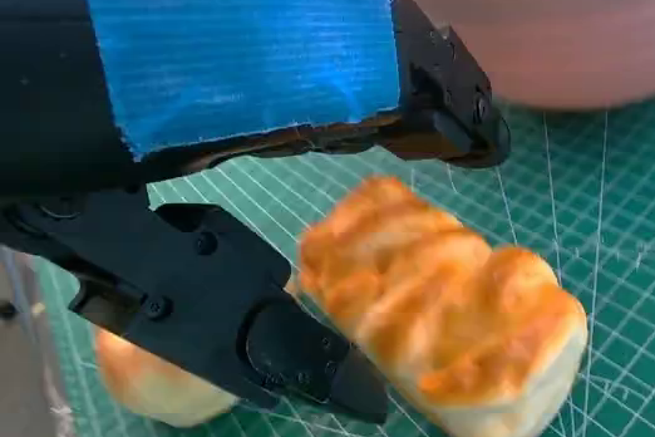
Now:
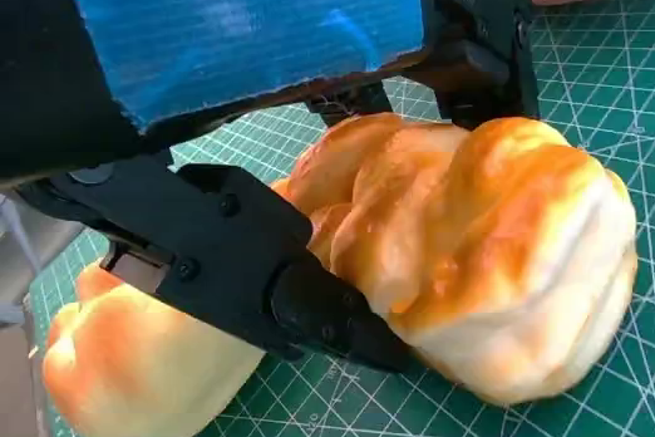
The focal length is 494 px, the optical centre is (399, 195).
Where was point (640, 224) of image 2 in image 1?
[587, 316]
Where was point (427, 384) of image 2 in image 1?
[411, 409]
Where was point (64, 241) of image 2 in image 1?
hidden
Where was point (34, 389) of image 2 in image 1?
[49, 349]
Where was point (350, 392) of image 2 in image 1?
hidden
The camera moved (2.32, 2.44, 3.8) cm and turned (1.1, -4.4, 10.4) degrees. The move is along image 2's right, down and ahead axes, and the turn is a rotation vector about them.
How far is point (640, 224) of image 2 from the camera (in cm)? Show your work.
Match in image 1: (587, 316)
Lens distortion: small
Corrected for the turn = (587, 316) rotated by (-1.1, 4.4, -10.4) degrees = (653, 290)
Disparity in y = 290 − 224 = 66 px
Pixels from centre = 290 − 195 = 95 px
Depth = (focal length × move down − pixels from centre × move ahead) / disparity = (494 × 2.44 − 95 × 3.8) / 66 = (1205.36 − 361) / 66 = 844.36 / 66 = 12.8 cm
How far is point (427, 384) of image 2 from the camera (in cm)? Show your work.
Match in image 1: (411, 409)
Lens distortion: small
Corrected for the turn = (411, 409) rotated by (-1.1, 4.4, -10.4) degrees = (489, 413)
Disparity in x = 489 − 427 = 62 px
Pixels from centre = 489 − 399 = 90 px
Depth = (focal length × move right − pixels from centre × move ahead) / disparity = (494 × 2.32 − 90 × 3.8) / 62 = (1146.08 − 342) / 62 = 804.08 / 62 = 13.0 cm
